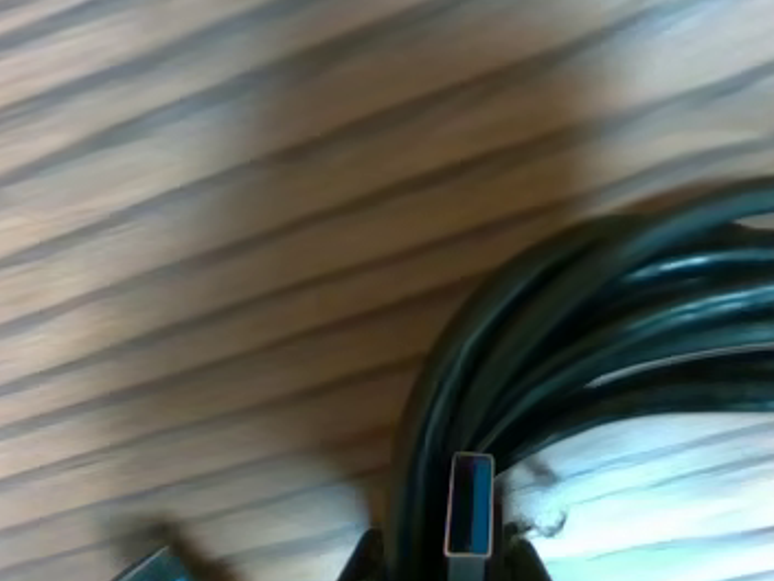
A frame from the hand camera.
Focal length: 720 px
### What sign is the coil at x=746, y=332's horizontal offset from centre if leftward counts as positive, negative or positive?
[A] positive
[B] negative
B

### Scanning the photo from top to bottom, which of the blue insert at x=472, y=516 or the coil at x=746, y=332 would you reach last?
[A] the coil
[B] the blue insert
B

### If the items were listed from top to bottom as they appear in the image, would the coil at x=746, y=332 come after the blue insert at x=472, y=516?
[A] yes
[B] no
B

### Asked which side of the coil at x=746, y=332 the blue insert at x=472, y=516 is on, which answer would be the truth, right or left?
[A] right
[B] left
B

